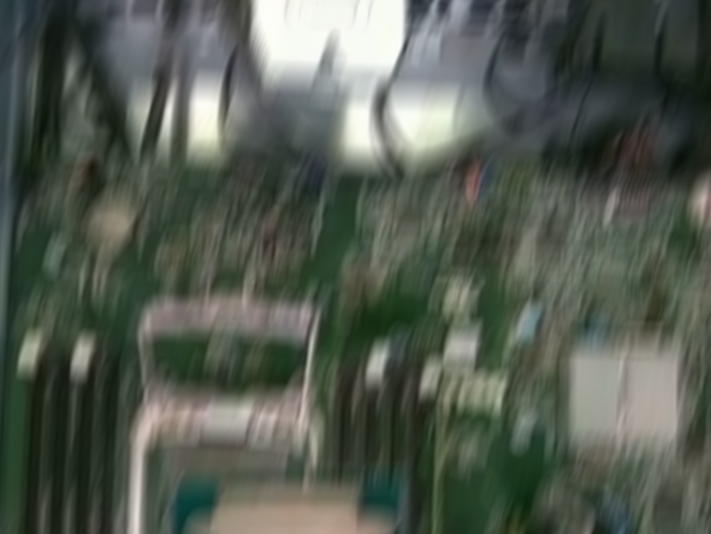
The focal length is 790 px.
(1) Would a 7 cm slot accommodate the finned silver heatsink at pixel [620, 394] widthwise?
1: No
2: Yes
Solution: 2
